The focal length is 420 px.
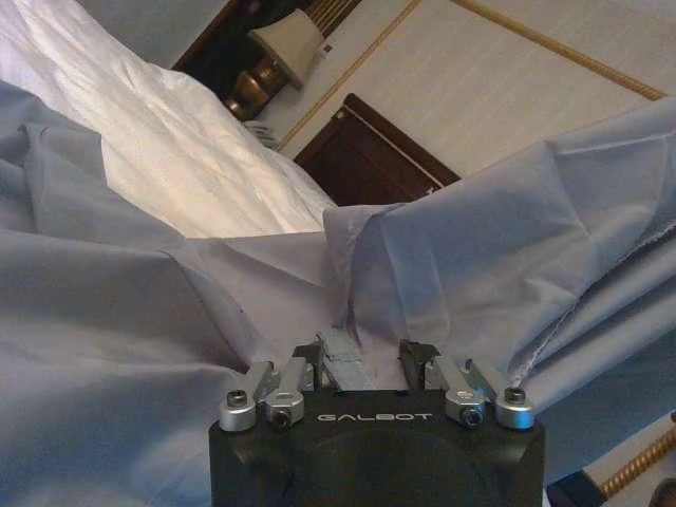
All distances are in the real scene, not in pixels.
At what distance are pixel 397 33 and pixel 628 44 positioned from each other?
1205mm

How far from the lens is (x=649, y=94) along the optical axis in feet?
5.807

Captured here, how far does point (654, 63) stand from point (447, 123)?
0.897 meters

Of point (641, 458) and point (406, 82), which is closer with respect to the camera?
point (641, 458)

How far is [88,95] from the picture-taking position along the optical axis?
616 millimetres

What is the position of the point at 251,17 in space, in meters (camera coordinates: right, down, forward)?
(-0.720, -1.993, 3.398)

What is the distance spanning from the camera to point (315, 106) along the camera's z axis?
8.569 ft

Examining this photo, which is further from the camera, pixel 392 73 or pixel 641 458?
pixel 392 73

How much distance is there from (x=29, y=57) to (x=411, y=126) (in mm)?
1952

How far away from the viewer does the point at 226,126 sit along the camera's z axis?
4.453 ft

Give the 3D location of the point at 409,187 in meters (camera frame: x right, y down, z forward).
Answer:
(0.351, -0.364, 2.099)

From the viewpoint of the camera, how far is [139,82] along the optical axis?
1077mm

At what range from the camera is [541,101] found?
1.968m

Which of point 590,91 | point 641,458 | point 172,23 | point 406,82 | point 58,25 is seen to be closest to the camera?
point 58,25

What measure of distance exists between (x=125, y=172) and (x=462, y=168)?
1775 millimetres

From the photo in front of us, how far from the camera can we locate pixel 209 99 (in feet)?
4.839

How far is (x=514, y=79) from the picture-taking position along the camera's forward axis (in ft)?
6.755

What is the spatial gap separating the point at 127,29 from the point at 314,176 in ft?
6.762

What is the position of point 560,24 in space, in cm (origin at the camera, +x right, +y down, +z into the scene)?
(108.7, -115.8, 203.3)

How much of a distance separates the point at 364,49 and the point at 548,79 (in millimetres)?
1119

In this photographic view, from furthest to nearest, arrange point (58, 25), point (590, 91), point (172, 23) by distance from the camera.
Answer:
1. point (172, 23)
2. point (590, 91)
3. point (58, 25)

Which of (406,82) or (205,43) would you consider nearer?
(406,82)

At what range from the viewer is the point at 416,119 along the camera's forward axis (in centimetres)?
224.8
